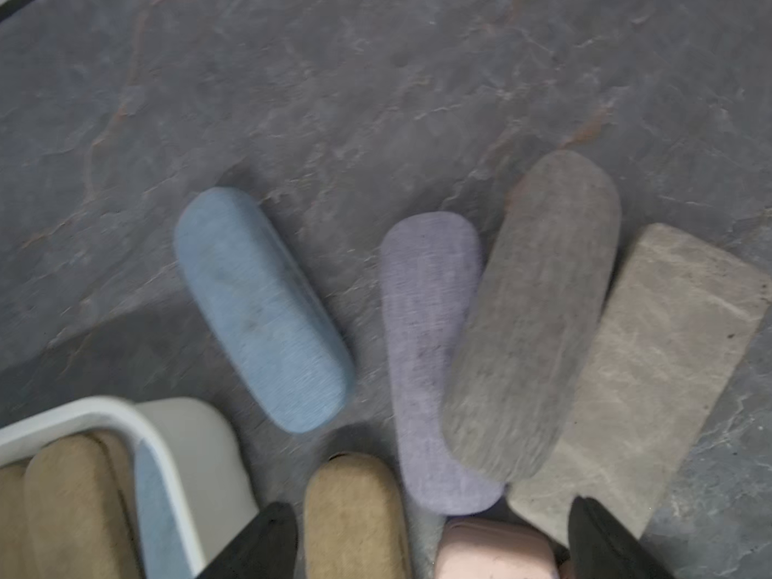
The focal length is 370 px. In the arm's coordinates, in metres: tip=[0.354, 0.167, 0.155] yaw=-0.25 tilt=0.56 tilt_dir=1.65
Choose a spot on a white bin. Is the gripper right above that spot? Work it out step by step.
White bin: at (181, 427)
Spot straight below the gripper: (468, 440)
Offset right in the image ≈ -0.169 m
Offset up in the image ≈ -0.007 m, after correcting for the viewing angle (in raw pixels, the point is above the landing spot)
Image right, in the arm's axes = (cos(yaw), sin(yaw)) = (cos(-0.25), sin(-0.25)) = (0.969, -0.247)
Image up, in the arm's axes = (-sin(yaw), cos(yaw)) = (0.247, 0.969)
Move = offset right * image right + offset up * image up = -0.169 * (0.969, -0.247) + (-0.007) * (0.247, 0.969) = (-0.165, 0.035) m
Goal = tip + move = (0.354, 0.167) + (-0.165, 0.035) = (0.189, 0.202) m
Distance to move = sqrt((-0.165)^2 + 0.035^2) = 0.169 m
Lined up (within 0.02 m)? 0.169 >= 0.02, so no
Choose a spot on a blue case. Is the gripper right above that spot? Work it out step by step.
Blue case: at (258, 302)
Spot straight below the gripper: (468, 440)
Offset right in the image ≈ -0.130 m
Offset up in the image ≈ 0.063 m
Image right, in the arm's axes = (cos(yaw), sin(yaw)) = (cos(-0.25), sin(-0.25)) = (0.969, -0.247)
Image up, in the arm's axes = (-sin(yaw), cos(yaw)) = (0.247, 0.969)
Move = offset right * image right + offset up * image up = -0.130 * (0.969, -0.247) + 0.063 * (0.247, 0.969) = (-0.110, 0.093) m
Goal = tip + move = (0.354, 0.167) + (-0.110, 0.093) = (0.244, 0.260) m
Distance to move = sqrt((-0.110)^2 + 0.093^2) = 0.144 m
Lined up (within 0.02 m)? 0.144 >= 0.02, so no
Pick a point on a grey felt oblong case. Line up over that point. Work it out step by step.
Grey felt oblong case: at (543, 288)
Spot straight below the gripper: (468, 440)
Offset right in the image ≈ 0.034 m
Offset up in the image ≈ 0.064 m
Image right, in the arm's axes = (cos(yaw), sin(yaw)) = (cos(-0.25), sin(-0.25)) = (0.969, -0.247)
Image up, in the arm's axes = (-sin(yaw), cos(yaw)) = (0.247, 0.969)
Move = offset right * image right + offset up * image up = 0.034 * (0.969, -0.247) + 0.064 * (0.247, 0.969) = (0.049, 0.054) m
Goal = tip + move = (0.354, 0.167) + (0.049, 0.054) = (0.403, 0.221) m
Distance to move = sqrt(0.049^2 + 0.054^2) = 0.073 m
Lined up before moving (within 0.02 m)? 0.073 >= 0.02, so no
